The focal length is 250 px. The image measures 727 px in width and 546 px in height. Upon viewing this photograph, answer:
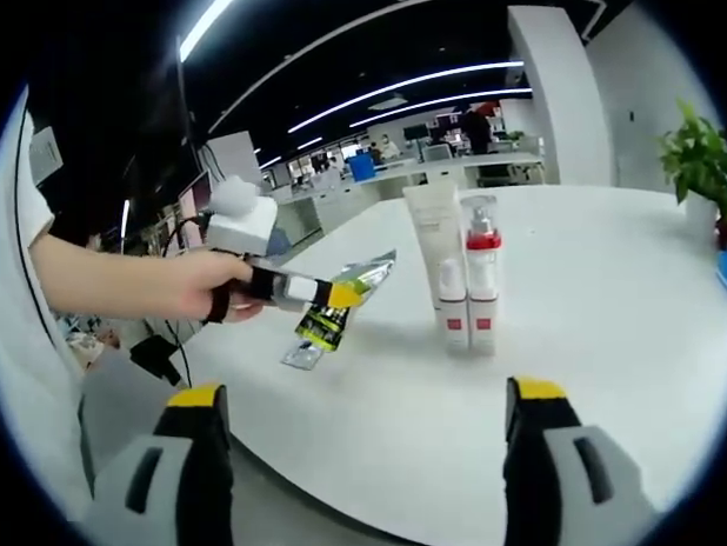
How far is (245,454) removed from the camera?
202mm

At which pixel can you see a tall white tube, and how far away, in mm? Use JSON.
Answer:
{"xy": [432, 247], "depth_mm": 267}

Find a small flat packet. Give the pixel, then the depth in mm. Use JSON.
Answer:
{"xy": [302, 352], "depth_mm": 352}

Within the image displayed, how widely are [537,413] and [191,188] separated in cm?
92.4

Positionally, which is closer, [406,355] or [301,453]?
[301,453]

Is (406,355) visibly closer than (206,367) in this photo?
Yes

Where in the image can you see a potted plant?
(698, 159)

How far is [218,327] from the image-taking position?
50.5 centimetres

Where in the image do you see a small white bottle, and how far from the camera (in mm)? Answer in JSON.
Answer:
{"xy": [449, 303], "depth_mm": 232}

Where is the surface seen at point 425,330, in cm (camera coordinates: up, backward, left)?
(-7.7, -32.2, -8.4)

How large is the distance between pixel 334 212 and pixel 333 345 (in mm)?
2870

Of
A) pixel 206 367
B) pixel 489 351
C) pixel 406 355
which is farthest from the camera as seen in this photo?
pixel 206 367

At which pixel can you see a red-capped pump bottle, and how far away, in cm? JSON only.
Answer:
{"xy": [479, 271], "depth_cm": 21.3}

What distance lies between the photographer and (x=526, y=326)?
260 mm

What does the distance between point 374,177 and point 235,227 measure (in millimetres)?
2869

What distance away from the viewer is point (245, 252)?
8.40 inches

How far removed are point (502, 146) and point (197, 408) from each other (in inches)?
159.21

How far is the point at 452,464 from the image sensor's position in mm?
152

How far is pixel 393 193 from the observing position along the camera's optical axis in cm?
317.9

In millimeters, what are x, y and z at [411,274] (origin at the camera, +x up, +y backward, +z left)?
(-3, -472, -92)

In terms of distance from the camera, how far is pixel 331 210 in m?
3.009

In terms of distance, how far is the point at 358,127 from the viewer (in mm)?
4931
